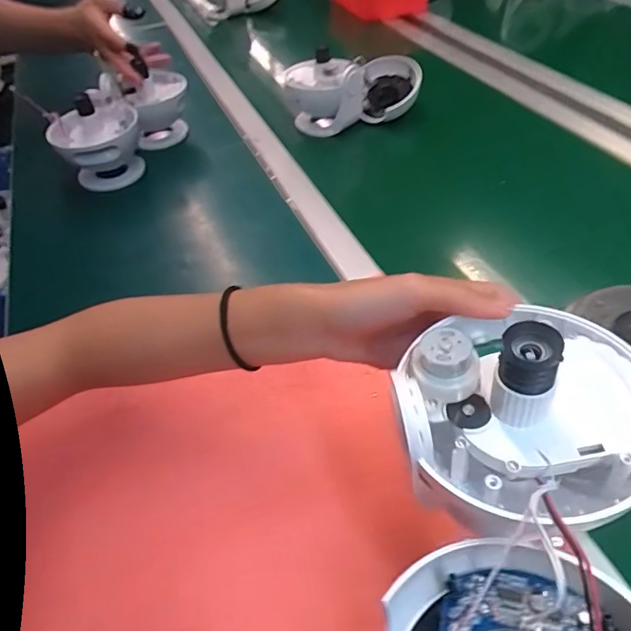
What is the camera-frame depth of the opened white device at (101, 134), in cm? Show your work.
Edge pixels: (76, 98), (139, 180)
Actual size across the line of sight ≈ 14.6 cm
Size in the image = √((139 − 76)² + (180 − 98)²) = 103 px
Focal length ≈ 470 px
Distance from the camera = focal length × actual size ÷ size in the image = 470 × 14.6 ÷ 103 = 66.6 cm
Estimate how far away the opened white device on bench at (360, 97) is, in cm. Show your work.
Edge pixels: (286, 101), (420, 66)
Actual size across the line of sight ≈ 22.2 cm
Size in the image = √((420 − 286)² + (101 − 66)²) = 138 px
Distance from the camera = focal length × actual size ÷ size in the image = 470 × 22.2 ÷ 138 = 75.6 cm
